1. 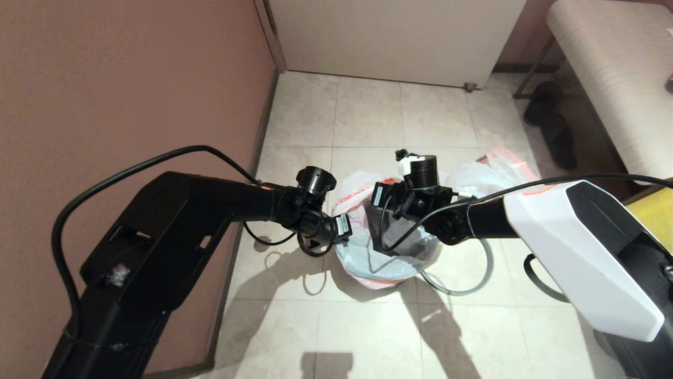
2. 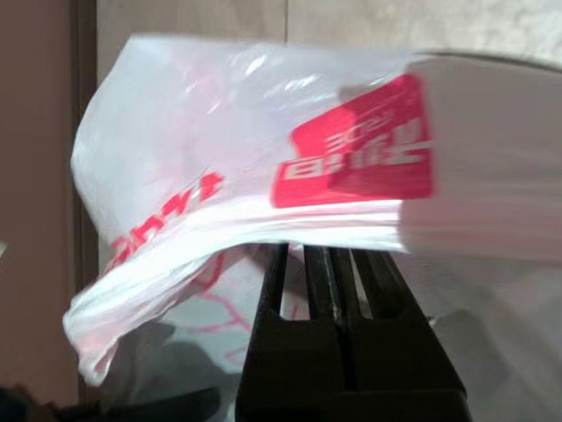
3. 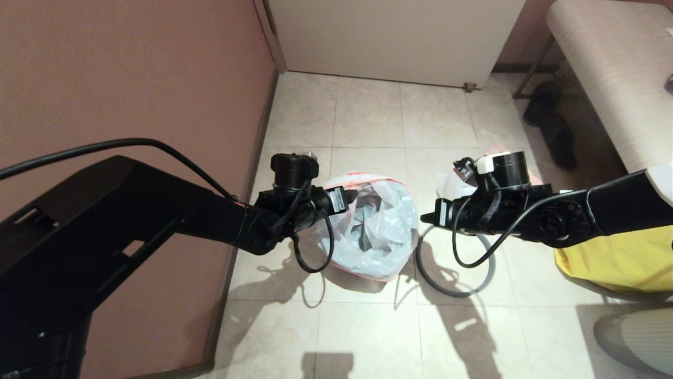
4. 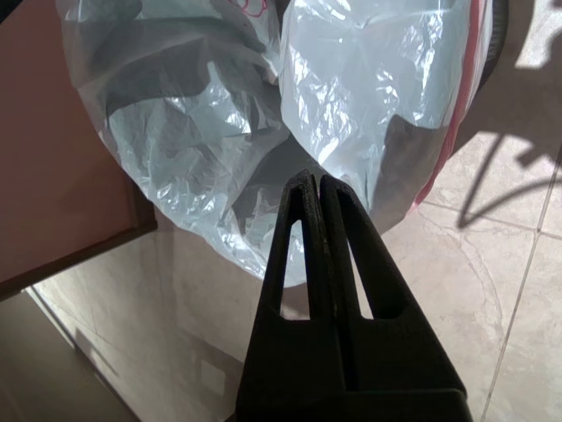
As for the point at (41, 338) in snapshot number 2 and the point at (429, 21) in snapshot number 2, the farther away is the point at (41, 338) in snapshot number 2.
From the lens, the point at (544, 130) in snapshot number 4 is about 14.8 inches away.
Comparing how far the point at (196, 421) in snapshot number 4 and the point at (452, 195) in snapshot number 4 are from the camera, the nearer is the point at (452, 195) in snapshot number 4.
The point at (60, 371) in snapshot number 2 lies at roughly 23.5 inches from the camera.
